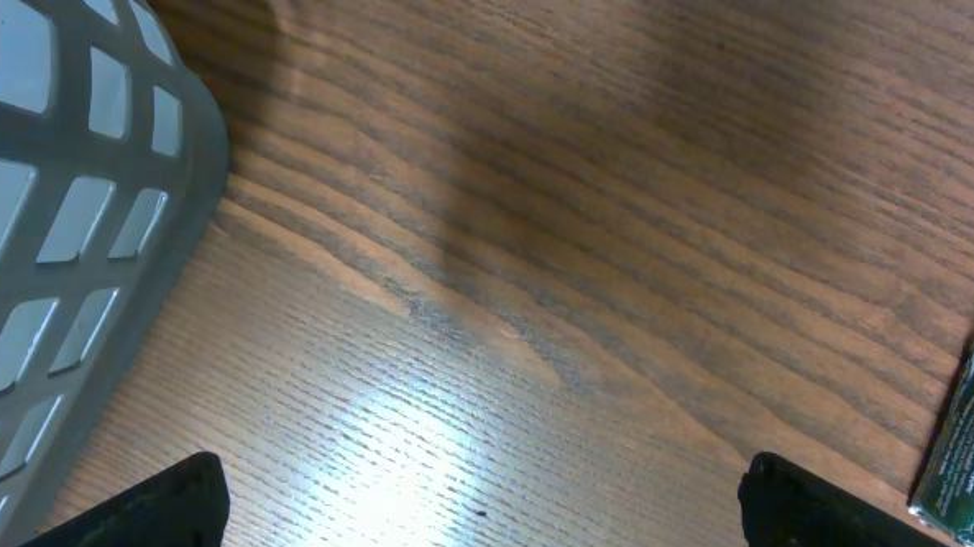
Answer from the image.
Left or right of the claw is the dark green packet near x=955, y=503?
Right
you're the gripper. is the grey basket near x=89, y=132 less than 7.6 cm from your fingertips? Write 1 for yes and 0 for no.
0
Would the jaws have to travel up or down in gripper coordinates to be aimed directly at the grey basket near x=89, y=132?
Up
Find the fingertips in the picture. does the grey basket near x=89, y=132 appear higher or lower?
Higher
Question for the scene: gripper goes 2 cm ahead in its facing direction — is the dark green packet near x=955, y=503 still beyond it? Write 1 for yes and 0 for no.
1
